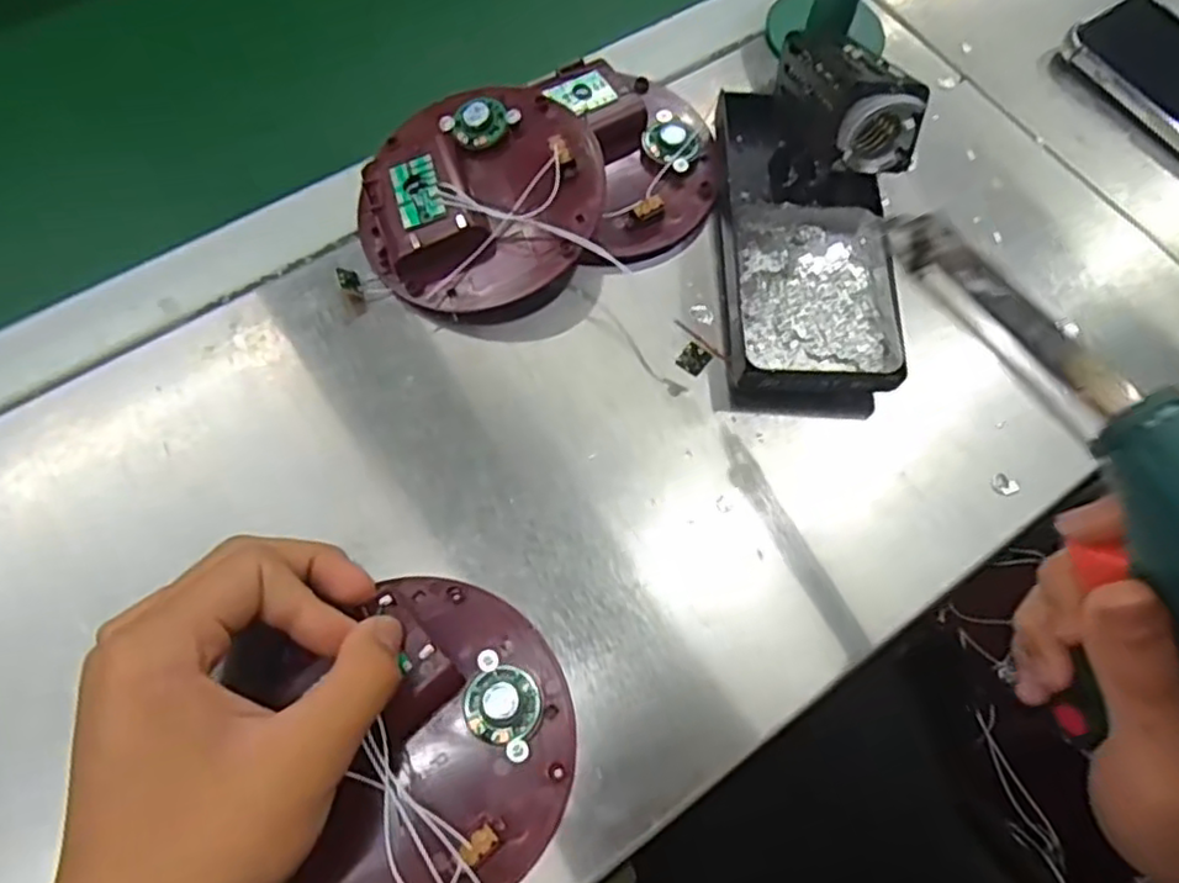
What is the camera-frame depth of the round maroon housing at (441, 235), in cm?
37.3
